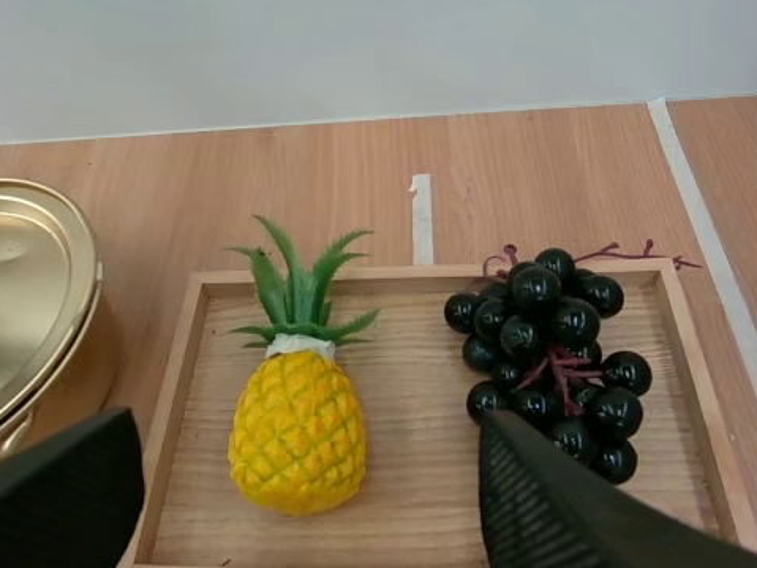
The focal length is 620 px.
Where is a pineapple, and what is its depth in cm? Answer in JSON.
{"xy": [296, 453], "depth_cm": 23.5}
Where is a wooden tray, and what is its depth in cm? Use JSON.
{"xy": [403, 541], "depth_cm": 26.6}
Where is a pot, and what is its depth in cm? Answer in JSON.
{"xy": [3, 366], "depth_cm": 26.4}
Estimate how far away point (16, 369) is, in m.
0.262
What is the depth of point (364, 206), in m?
0.396
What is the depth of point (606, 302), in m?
0.284
